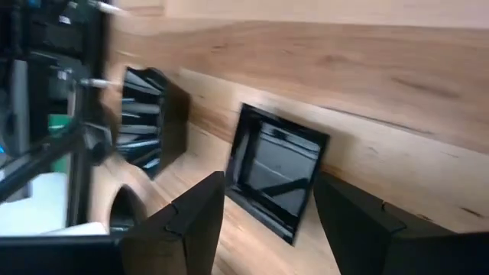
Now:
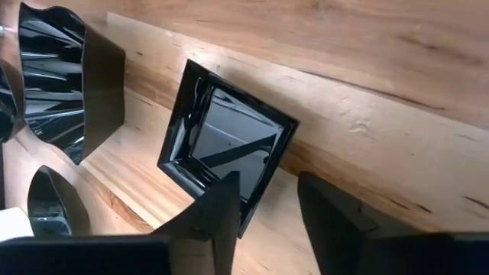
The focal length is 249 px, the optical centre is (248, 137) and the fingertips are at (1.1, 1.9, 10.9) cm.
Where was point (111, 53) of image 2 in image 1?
[182, 97]
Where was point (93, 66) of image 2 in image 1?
[170, 108]
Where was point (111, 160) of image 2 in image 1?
[173, 180]
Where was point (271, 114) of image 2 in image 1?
[308, 135]
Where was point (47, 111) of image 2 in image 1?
[133, 140]
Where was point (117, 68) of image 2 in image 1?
[184, 108]
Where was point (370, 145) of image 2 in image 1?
[379, 165]
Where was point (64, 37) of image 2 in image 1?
[151, 87]
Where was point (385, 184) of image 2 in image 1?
[393, 197]
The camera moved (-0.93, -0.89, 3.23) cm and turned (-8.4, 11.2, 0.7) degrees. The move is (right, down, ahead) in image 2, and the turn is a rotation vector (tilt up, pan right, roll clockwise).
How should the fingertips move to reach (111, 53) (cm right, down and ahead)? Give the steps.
Match in image 1: (182, 97)
Lens distortion: small
With the camera's turn undone = (182, 97) rotated by (8.4, -11.2, -0.7) degrees = (122, 55)
Parallax in x = 122 − 111 = 11 px
Pixels from centre = 122 − 248 = -126 px
Depth = (focal length × move right − pixels from centre × move ahead) / parallax = (249 × (-0.93) − (-126) × 3.23) / 11 = (-231.57 − (-406.98)) / 11 = 175.41 / 11 = 15.9 cm
Right of the camera ≈ -8.9 cm
Down from the camera ≈ -5.5 cm
From the fingertips = (right, down, depth) − fingertips = (-8.9, -5.5, 15.9) − (1.1, 1.9, 10.9) = (-10.0, -7.4, 5.0) cm
Is that point where the fingertips would close? no
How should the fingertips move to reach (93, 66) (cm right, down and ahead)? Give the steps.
Match in image 1: (170, 108)
Lens distortion: small
With the camera's turn undone = (170, 108) rotated by (8.4, -11.2, -0.7) degrees = (108, 67)
Parallax in x = 108 − 93 = 15 px
Pixels from centre = 108 − 248 = -140 px
Depth = (focal length × move right − pixels from centre × move ahead) / parallax = (249 × (-0.93) − (-140) × 3.23) / 15 = (-231.57 − (-452.2)) / 15 = 220.63 / 15 = 14.7 cm
Right of the camera ≈ -9.3 cm
Down from the camera ≈ -4.3 cm
From the fingertips = (right, down, depth) − fingertips = (-9.3, -4.3, 14.7) − (1.1, 1.9, 10.9) = (-10.4, -6.2, 3.8) cm
Is that point where the fingertips would close? no
